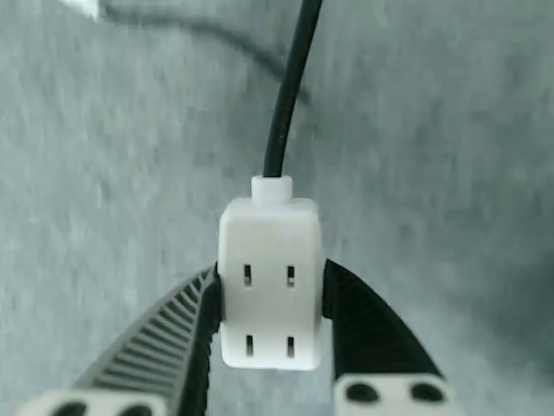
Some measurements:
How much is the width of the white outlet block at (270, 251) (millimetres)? Around 32 millimetres.
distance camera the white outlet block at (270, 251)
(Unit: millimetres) Around 114 millimetres.
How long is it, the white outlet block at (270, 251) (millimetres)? Around 58 millimetres.
